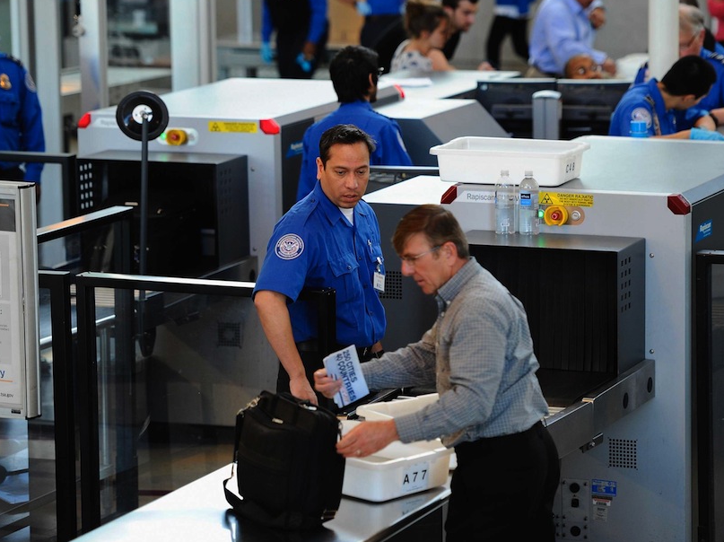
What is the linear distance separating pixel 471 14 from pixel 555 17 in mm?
695

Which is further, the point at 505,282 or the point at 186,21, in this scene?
the point at 186,21

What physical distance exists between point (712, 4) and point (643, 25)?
6.89 metres

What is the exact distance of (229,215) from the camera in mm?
10843

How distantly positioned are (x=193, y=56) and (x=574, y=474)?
28.1 ft

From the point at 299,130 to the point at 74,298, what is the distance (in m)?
3.20

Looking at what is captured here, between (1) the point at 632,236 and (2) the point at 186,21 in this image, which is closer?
(1) the point at 632,236

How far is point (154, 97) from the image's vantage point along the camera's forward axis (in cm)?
977

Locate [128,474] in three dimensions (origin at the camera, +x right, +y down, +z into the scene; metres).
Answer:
(-0.91, 0.79, 8.98)

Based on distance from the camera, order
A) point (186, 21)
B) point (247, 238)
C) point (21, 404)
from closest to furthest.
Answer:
point (21, 404) → point (247, 238) → point (186, 21)

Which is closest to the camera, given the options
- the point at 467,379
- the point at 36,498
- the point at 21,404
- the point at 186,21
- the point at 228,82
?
the point at 467,379

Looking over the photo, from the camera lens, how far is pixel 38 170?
13.0 metres

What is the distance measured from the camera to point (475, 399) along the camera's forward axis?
18.6 feet

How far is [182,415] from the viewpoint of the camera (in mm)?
9406

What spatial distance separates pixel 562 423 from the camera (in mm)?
6860

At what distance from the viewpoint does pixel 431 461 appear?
241 inches

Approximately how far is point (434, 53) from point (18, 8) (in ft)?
10.1

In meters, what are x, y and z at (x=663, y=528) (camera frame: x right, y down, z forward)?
(1.05, 0.90, 8.01)

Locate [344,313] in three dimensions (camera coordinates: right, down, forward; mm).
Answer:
(-57, 142, 7699)

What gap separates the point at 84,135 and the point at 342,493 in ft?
18.5

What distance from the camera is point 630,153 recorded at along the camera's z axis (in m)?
9.10

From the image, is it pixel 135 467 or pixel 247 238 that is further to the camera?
pixel 247 238

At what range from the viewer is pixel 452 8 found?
731 inches
